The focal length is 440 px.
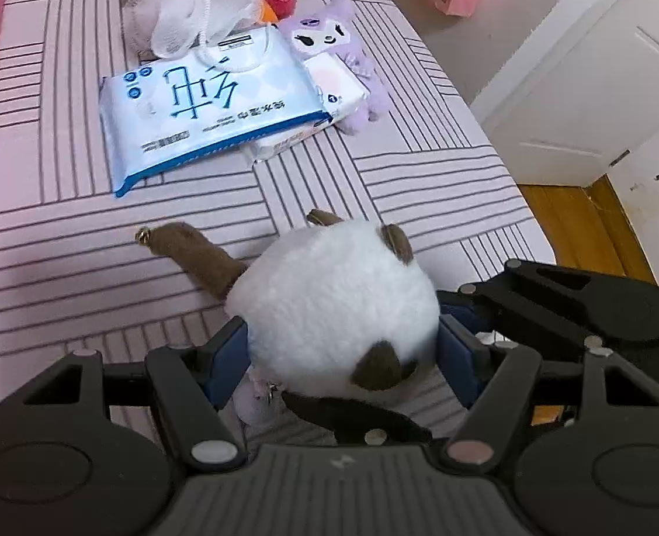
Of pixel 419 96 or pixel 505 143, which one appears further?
pixel 505 143

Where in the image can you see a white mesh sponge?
(195, 10)

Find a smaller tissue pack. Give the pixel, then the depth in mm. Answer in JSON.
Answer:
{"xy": [329, 97], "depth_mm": 247}

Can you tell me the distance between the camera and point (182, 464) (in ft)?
0.190

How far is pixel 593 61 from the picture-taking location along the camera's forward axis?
81.1cm

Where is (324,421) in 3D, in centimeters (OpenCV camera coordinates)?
(-0.2, 5.5, 14.9)

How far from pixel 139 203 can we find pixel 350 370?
148 mm

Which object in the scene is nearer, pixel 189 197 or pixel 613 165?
pixel 189 197

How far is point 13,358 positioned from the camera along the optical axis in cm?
15.8

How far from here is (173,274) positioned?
0.678ft

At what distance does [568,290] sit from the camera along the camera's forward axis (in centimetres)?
15.9

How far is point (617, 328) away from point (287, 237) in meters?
0.129

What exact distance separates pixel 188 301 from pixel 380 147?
172mm

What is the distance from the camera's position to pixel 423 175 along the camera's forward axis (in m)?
0.303

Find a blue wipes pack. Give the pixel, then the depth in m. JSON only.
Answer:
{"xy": [207, 109], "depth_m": 0.218}

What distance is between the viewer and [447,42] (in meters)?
0.904

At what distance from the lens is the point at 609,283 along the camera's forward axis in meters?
0.157

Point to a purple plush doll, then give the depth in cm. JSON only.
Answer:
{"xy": [341, 39], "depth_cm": 27.7}

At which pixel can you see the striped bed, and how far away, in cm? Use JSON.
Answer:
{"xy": [452, 191], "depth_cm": 30.7}

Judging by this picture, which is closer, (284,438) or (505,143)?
(284,438)

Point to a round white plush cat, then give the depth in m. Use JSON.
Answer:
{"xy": [335, 302], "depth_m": 0.136}

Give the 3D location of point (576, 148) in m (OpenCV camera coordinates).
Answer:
(0.829, -0.382, 1.250)

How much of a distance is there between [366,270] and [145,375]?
7.6cm
